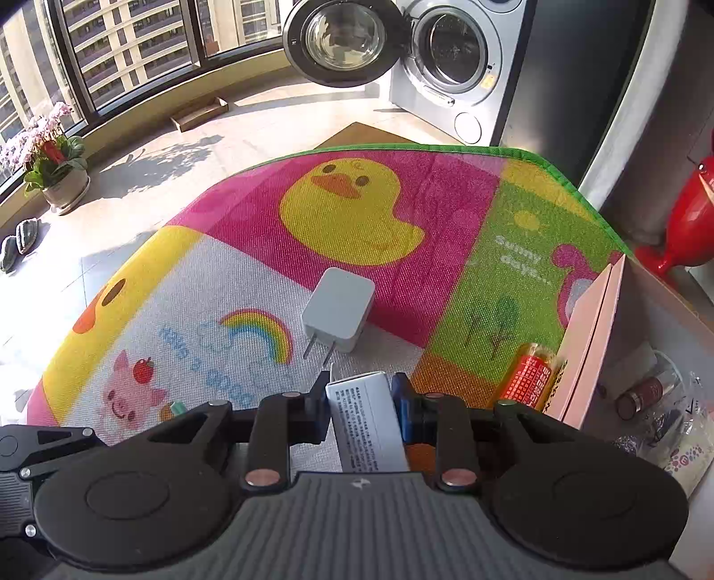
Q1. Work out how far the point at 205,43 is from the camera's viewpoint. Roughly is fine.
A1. 129 centimeters

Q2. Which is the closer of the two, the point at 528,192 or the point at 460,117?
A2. The point at 528,192

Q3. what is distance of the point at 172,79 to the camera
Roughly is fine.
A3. 127 centimeters

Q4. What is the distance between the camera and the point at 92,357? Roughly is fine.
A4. 19 centimeters

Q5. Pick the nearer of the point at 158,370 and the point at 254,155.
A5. The point at 158,370

